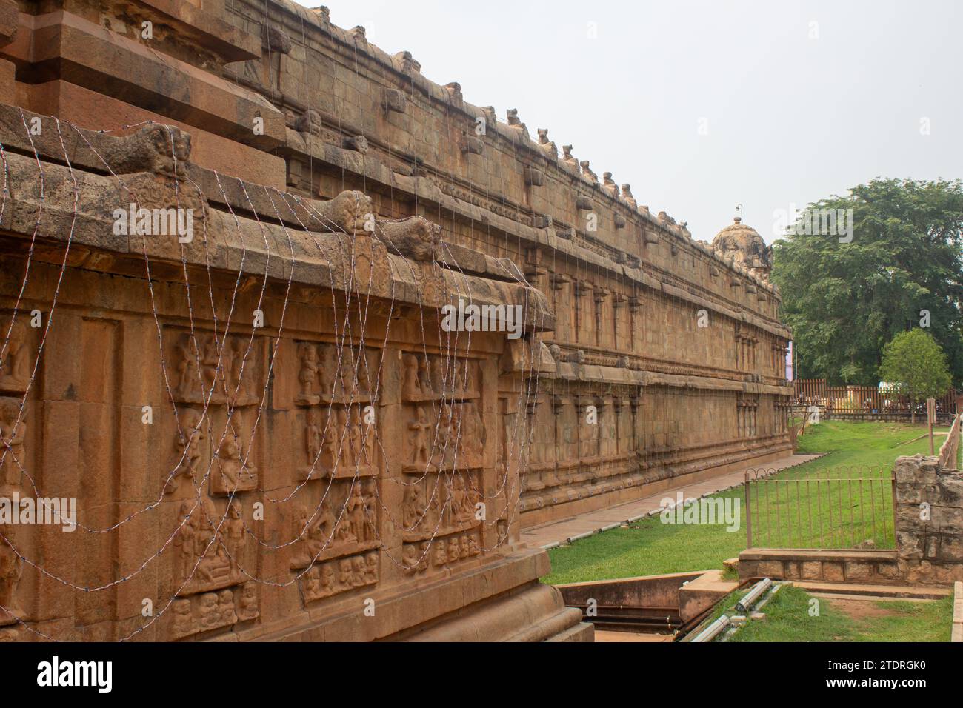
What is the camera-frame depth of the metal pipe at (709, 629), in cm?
800.0
